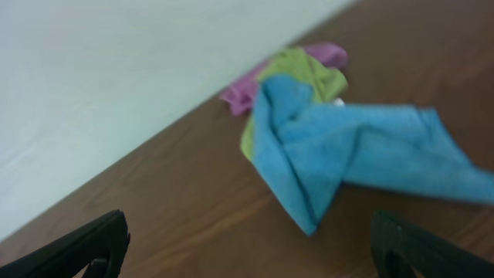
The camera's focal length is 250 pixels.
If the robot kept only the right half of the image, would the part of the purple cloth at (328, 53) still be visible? yes
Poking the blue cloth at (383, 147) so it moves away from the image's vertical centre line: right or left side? left
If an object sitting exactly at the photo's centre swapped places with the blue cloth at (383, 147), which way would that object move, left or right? right
